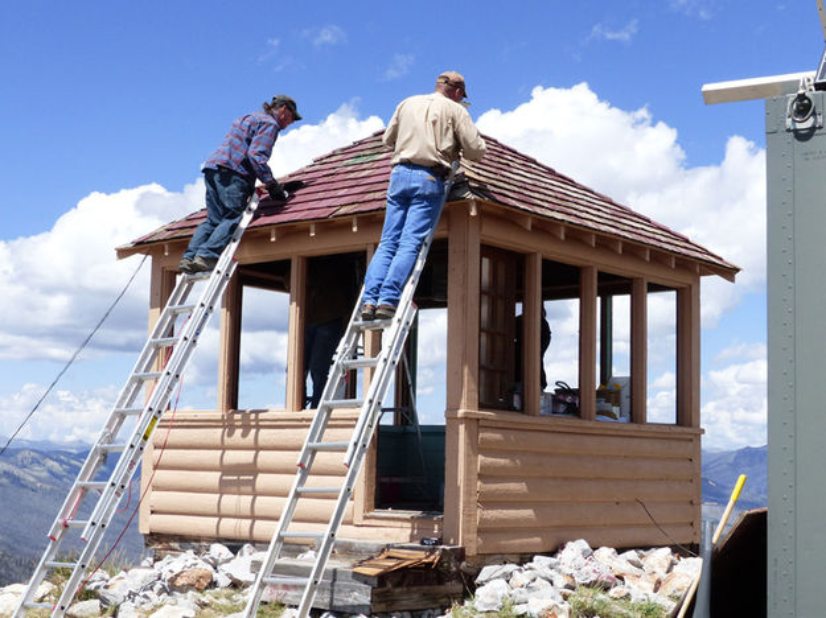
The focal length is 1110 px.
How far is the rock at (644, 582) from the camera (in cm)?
956.2
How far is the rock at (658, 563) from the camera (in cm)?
1014.8
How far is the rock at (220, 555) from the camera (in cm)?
1032.8
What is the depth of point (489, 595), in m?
8.60
